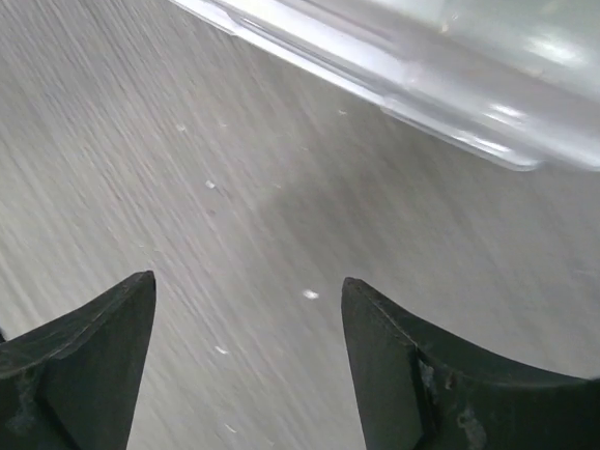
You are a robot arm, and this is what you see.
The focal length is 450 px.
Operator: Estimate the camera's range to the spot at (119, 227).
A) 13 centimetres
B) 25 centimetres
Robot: B
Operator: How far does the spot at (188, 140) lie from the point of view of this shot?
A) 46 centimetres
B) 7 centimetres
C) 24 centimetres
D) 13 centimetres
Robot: C
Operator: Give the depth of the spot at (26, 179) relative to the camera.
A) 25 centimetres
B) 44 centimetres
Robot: A
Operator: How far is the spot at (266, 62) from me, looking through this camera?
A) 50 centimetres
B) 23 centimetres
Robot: B
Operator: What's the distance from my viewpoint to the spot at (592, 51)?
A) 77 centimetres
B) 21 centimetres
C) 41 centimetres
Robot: B
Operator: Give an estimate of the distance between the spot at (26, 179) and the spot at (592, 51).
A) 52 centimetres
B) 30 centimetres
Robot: B
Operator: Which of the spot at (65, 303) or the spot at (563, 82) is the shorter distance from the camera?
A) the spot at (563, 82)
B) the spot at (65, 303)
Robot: A
